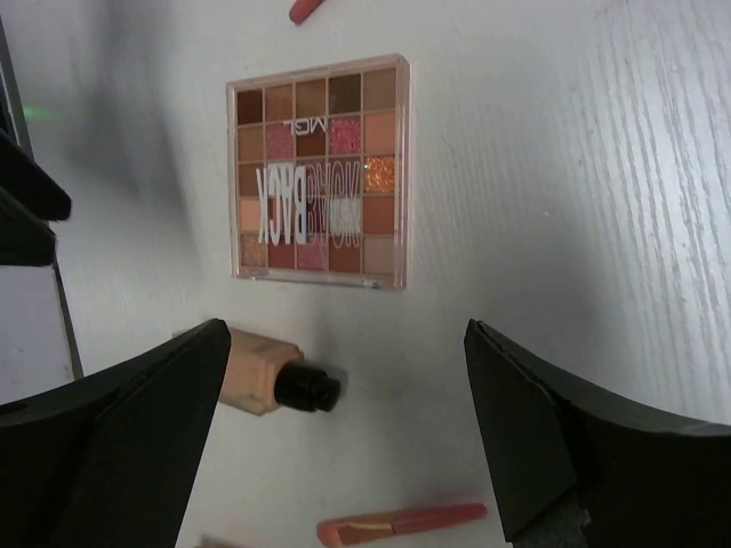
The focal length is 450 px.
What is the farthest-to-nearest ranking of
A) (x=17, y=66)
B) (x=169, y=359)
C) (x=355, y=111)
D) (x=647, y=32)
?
(x=17, y=66), (x=355, y=111), (x=647, y=32), (x=169, y=359)

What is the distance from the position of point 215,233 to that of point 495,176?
0.164 meters

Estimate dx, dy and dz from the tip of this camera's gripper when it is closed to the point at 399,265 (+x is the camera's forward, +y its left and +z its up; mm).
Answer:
(61, -22, 24)

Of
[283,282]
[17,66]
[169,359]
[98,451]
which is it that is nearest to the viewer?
[98,451]

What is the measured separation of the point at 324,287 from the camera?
0.235m

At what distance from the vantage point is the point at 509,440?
0.349 ft

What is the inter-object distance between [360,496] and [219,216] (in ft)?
0.581

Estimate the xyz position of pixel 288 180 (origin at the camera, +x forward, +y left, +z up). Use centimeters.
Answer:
(23.1, 4.0, 5.2)

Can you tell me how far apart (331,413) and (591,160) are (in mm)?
175

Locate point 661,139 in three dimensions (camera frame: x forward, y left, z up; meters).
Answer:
(0.164, -0.110, 0.052)

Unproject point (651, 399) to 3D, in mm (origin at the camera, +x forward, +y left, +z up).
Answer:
(175, -113, -47)

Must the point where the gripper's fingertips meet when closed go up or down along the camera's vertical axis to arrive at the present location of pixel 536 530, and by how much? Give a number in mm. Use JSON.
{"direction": "down", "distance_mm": 34}

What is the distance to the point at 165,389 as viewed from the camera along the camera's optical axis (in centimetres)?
10.3

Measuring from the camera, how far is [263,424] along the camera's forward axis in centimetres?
26.6

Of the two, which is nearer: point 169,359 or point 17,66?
point 169,359

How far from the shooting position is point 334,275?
22.6 centimetres

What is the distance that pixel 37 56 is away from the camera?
1.060ft

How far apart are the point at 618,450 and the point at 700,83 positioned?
158 mm

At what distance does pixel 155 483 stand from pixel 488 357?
8.9 cm

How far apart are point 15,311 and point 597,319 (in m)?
0.428

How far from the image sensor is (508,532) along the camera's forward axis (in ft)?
0.351

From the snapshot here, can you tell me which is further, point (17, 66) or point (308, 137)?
point (17, 66)

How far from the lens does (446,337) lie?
0.210 meters

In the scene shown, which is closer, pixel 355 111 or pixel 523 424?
pixel 523 424

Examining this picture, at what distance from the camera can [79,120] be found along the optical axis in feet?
1.018

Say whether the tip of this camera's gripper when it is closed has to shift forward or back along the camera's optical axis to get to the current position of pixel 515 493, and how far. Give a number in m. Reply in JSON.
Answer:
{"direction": "back", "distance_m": 0.047}

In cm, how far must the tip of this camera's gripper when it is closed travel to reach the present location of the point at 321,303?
9.0
